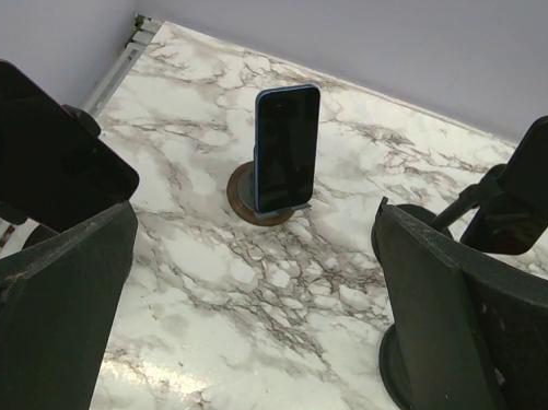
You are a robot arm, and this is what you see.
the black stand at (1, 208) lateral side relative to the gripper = left
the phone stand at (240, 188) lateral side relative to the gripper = left
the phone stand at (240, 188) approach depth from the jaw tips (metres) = 0.238
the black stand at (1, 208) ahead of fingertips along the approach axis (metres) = 0.068
